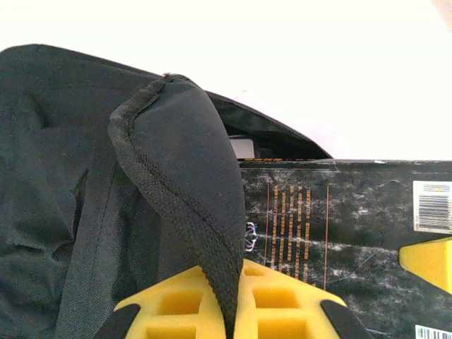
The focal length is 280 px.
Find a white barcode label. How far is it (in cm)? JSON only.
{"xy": [432, 206], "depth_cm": 20.4}
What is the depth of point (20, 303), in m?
0.29
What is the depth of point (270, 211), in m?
0.25
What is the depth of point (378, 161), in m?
0.22
